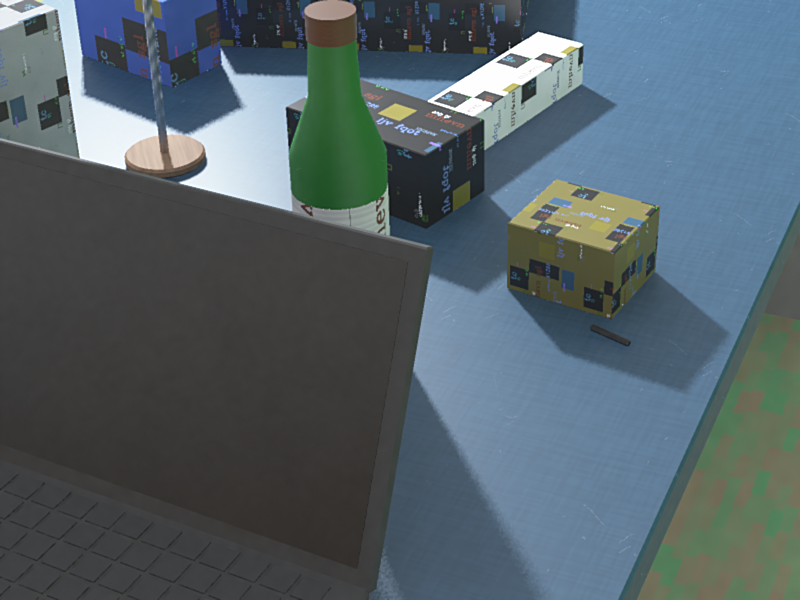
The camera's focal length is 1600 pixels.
Camera distance of the surface at (777, 88)? Tell me briefly.
Answer: It's about 1.353 m away.
how far is the box at (517, 84) from the surface at (777, 88) in real life
Tell me briefly.
Answer: Best guess: 0.235 m.
what is distance of the surface at (371, 426) to the camera
Tell me briefly.
Answer: The depth is 0.820 m.
I want to know how far the surface at (197, 307) is from the surface at (244, 579). Tell me briefly.
Answer: About 0.147 m, straight-line.
Determine the distance from the surface at (646, 191) to the surface at (469, 222). Tell me briefly.
Answer: Roughly 0.141 m.
